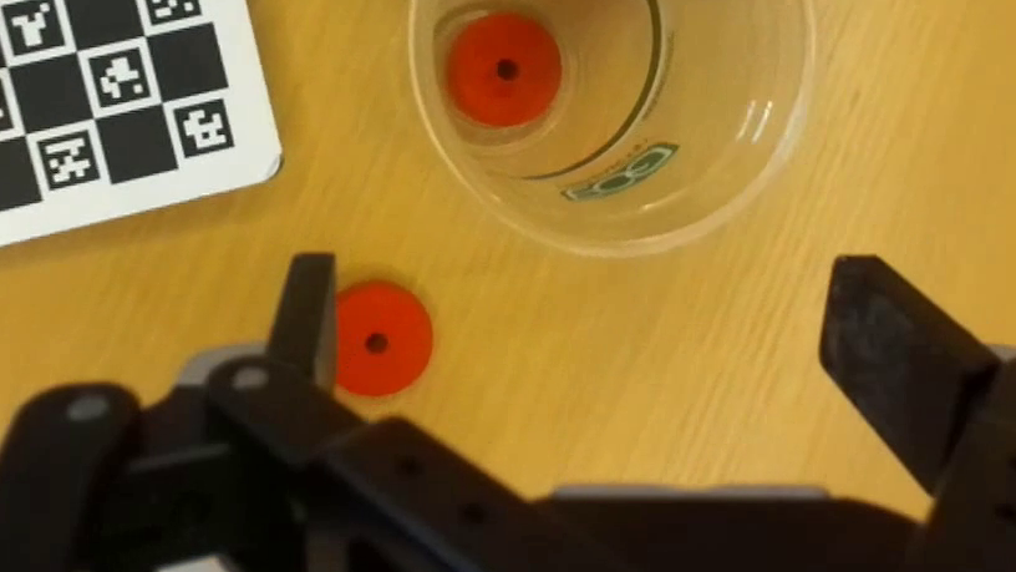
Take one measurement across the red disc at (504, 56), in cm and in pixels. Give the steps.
True span ≈ 3.7 cm
Edges: (504, 13), (504, 126)
Apparent span = 126 - 13 = 113 px
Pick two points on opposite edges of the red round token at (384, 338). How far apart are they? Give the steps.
True span ≈ 3.6 cm
Edges: (384, 282), (384, 395)
Apparent span = 395 - 282 = 113 px
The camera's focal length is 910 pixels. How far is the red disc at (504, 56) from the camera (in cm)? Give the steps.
Distance = focal length * true span / apparent span = 910 * 3.7 / 113 = 29.8 cm
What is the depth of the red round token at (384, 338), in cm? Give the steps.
Distance = focal length * true span / apparent span = 910 * 3.6 / 113 = 29.0 cm
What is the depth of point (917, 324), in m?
0.132
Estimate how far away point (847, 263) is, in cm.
15.4
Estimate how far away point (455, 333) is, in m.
0.305
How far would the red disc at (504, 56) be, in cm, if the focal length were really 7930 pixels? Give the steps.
Distance = focal length * true span / apparent span = 7930 * 3.7 / 113 = 259.7 cm
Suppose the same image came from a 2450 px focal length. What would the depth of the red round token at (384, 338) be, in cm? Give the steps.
Distance = focal length * true span / apparent span = 2450 * 3.6 / 113 = 78.1 cm
